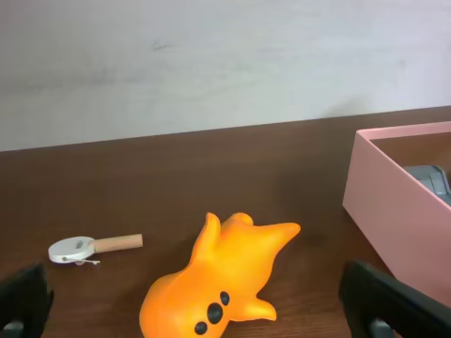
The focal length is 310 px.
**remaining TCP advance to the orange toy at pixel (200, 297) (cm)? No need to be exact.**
Approx. 8cm

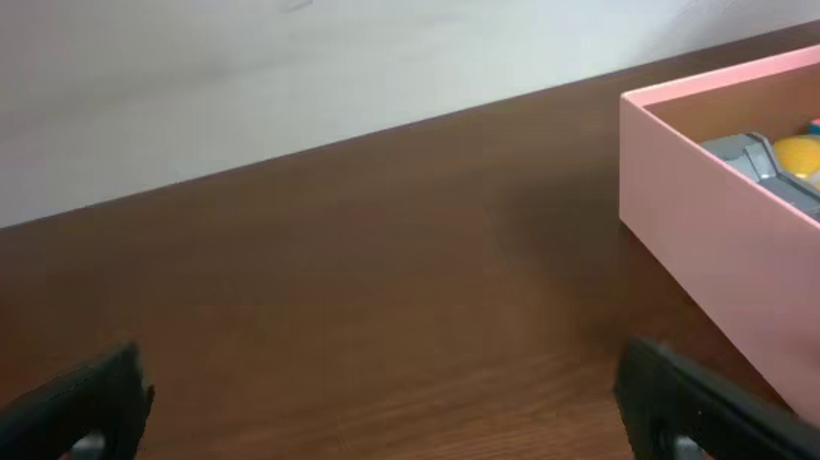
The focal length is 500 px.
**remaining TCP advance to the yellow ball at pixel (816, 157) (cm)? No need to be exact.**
Approx. 20cm

